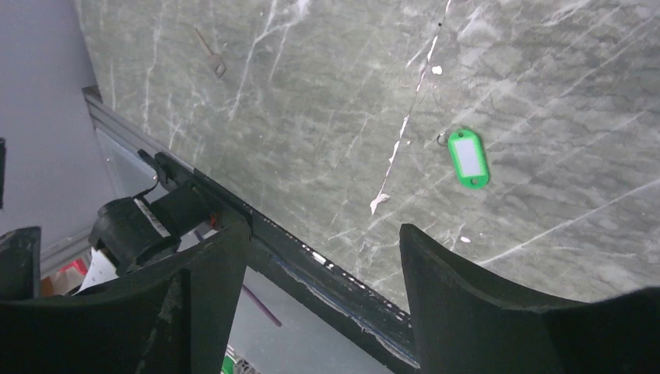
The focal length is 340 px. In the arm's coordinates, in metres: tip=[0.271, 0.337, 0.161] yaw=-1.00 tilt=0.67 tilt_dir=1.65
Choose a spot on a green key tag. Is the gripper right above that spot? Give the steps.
Green key tag: at (464, 142)
Going straight down, the gripper lands at: (444, 122)
Offset right in the picture ≈ 0.018 m
Offset up in the picture ≈ -0.009 m
Picture right, in the arm's axes = (cos(yaw), sin(yaw)) = (cos(-1.00), sin(-1.00)) = (0.540, -0.841)
Picture up, in the arm's axes = (-sin(yaw), cos(yaw)) = (0.841, 0.540)
Move = offset right × picture right + offset up × picture up = 0.018 × (0.540, -0.841) + (-0.009) × (0.841, 0.540) = (0.002, -0.020) m
Target = tip + move = (0.271, 0.337) + (0.002, -0.020) = (0.273, 0.317) m
Distance to move = √(0.002² + (-0.020)²) = 0.02010 m
Lined up (within 0.02 m)? 0.02010 ≥ 0.02, so no
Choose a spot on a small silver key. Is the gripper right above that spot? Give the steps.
Small silver key: at (214, 60)
Going straight down, the gripper lands at: (444, 122)
Offset right in the picture ≈ -0.252 m
Offset up in the picture ≈ 0.015 m
Picture right, in the arm's axes = (cos(yaw), sin(yaw)) = (cos(-1.00), sin(-1.00)) = (0.540, -0.841)
Picture up, in the arm's axes = (-sin(yaw), cos(yaw)) = (0.841, 0.540)
Move = offset right × picture right + offset up × picture up = -0.252 × (0.540, -0.841) + 0.015 × (0.841, 0.540) = (-0.123, 0.220) m
Target = tip + move = (0.271, 0.337) + (-0.123, 0.220) = (0.148, 0.557) m
Distance to move = √((-0.123)² + 0.220²) = 0.252 m
Lined up (within 0.02 m)? 0.252 ≥ 0.02, so no
